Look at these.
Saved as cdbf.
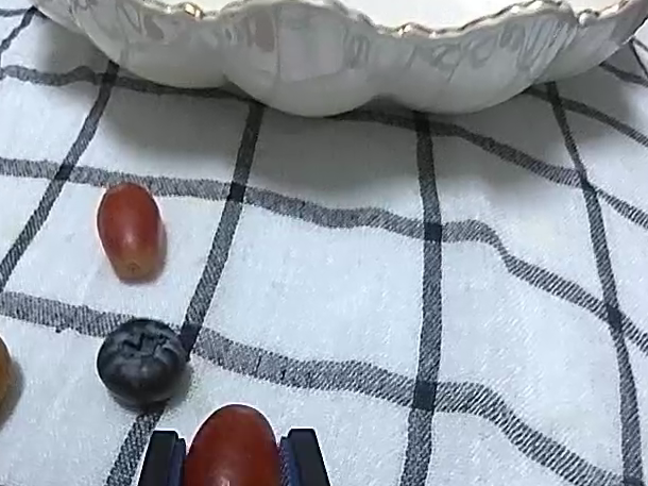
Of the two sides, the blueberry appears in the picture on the left.
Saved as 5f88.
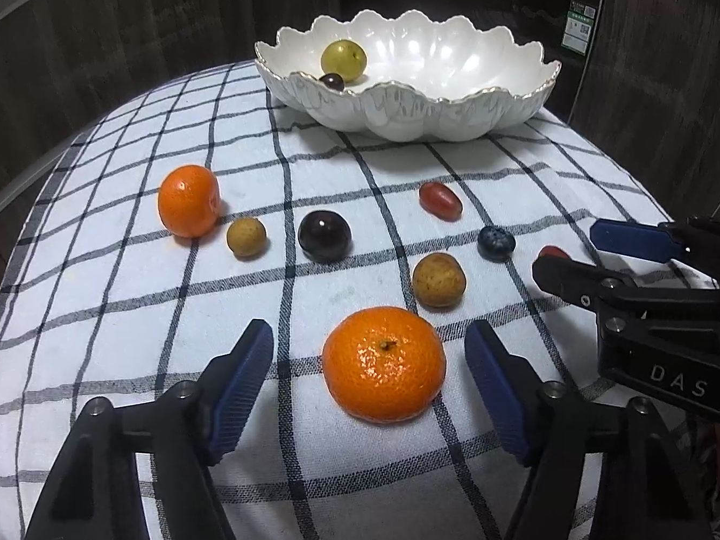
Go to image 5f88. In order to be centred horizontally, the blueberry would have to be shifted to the left.
